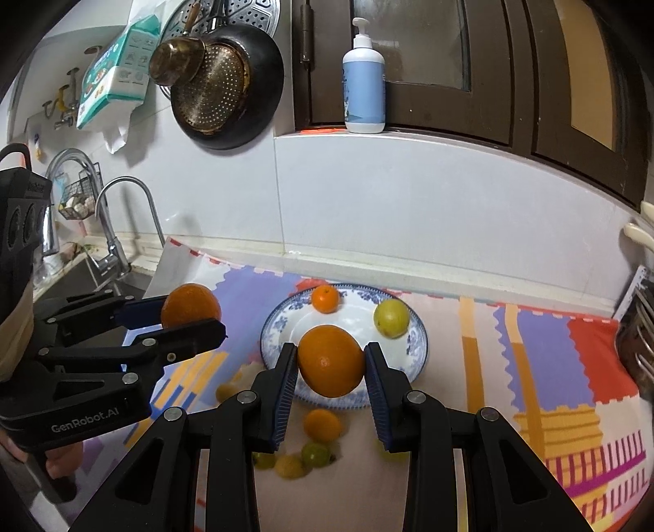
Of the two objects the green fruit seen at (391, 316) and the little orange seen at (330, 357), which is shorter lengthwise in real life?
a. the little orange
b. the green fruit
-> a.
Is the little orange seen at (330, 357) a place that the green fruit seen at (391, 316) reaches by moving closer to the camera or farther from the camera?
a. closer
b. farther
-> a.
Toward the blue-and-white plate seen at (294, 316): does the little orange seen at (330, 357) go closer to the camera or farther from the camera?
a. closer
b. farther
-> b.
